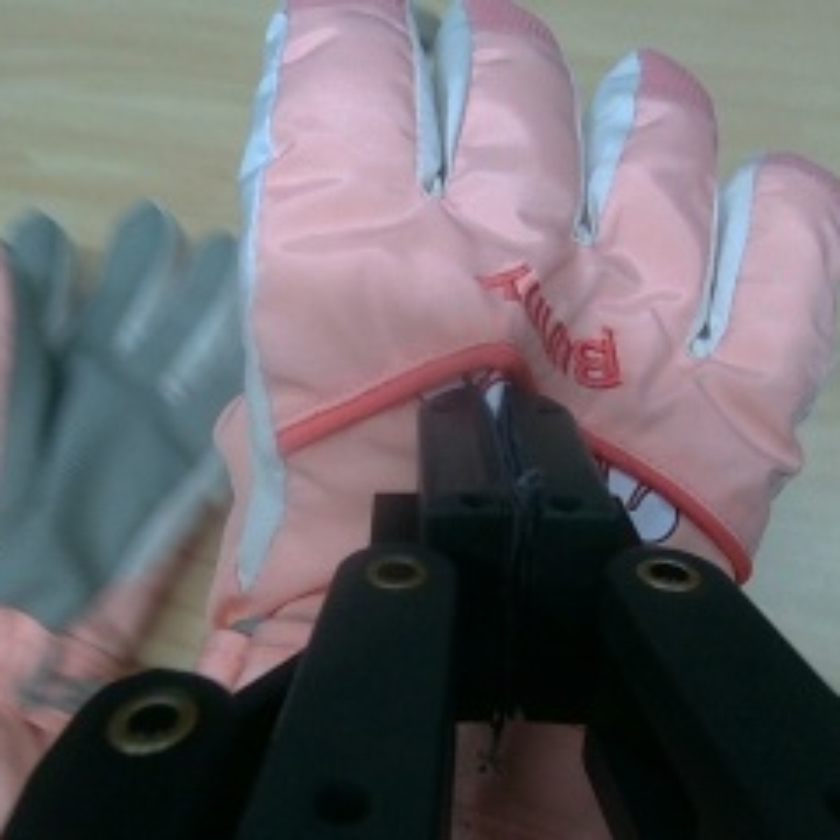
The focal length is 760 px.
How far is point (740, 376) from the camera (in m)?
0.131
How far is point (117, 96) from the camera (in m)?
0.350
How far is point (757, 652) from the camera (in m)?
0.062
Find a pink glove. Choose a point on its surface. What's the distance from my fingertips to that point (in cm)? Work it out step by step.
Where the fingertips would meet: pixel (471, 477), depth: about 11.2 cm
Pink glove: pixel (488, 243), depth: about 12.5 cm
Forward = object depth - fingertip depth = 12.5 - 11.2 = 1.3 cm
Right of the fingertips: about 0.4 cm
Down from the fingertips: about -3.8 cm
Total distance = sqrt(forward^2 + right^2 + down^2) = sqrt(1.3^2 + 0.4^2 + (-3.8)^2) = 4.0 cm
